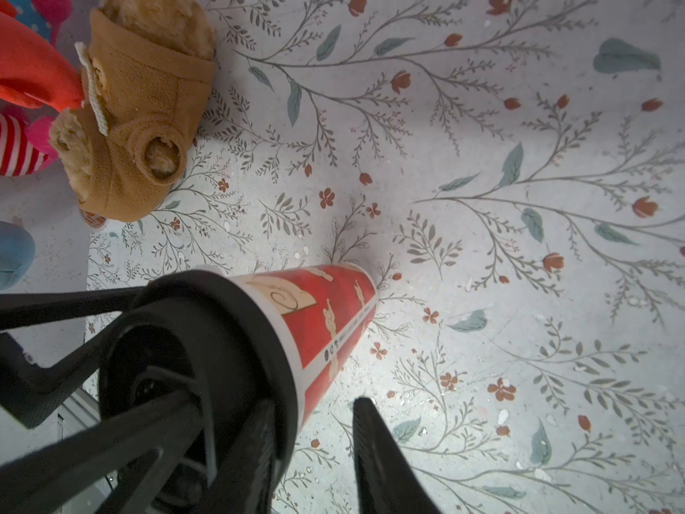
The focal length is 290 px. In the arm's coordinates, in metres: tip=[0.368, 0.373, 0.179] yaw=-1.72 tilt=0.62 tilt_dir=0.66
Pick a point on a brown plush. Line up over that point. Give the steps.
Brown plush: at (153, 38)
Spot straight below the gripper: (407, 308)
Error right in the picture ≈ -0.202 m
Error up in the picture ≈ 0.214 m
Picture right, in the arm's axes = (cos(yaw), sin(yaw)) = (cos(-1.72), sin(-1.72)) = (-0.149, -0.989)
Picture up, in the arm's axes = (-sin(yaw), cos(yaw)) = (0.989, -0.149)
Move = error right × picture right + error up × picture up = -0.202 × (-0.149, -0.989) + 0.214 × (0.989, -0.149) = (0.242, 0.168) m
New position = tip + move = (0.368, 0.373) + (0.242, 0.168) = (0.610, 0.541) m
Distance to move = √(0.242² + 0.168²) = 0.295 m
Lined up to begin with (within 0.02 m)? 0.295 ≥ 0.02, so no
